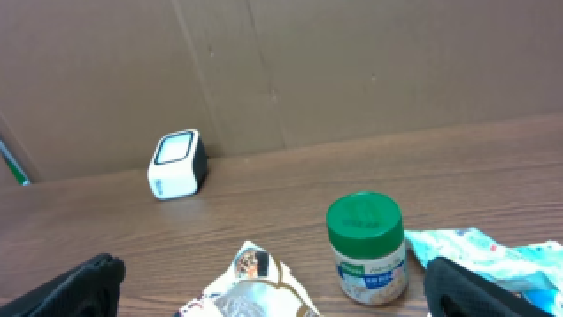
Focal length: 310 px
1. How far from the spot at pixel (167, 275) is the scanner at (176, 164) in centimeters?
22cm
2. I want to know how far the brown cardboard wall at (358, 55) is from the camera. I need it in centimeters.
55cm
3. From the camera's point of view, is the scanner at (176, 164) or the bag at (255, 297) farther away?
the scanner
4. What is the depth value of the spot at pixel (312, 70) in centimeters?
58cm
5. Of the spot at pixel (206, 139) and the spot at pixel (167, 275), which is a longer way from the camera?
the spot at pixel (206, 139)
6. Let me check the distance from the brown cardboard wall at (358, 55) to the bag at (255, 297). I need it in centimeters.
44cm
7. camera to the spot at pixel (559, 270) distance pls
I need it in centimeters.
24cm
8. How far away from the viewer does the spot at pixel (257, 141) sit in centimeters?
68cm
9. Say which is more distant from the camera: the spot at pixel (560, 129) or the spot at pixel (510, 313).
the spot at pixel (560, 129)
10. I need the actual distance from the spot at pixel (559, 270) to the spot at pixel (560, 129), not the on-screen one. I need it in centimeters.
35cm
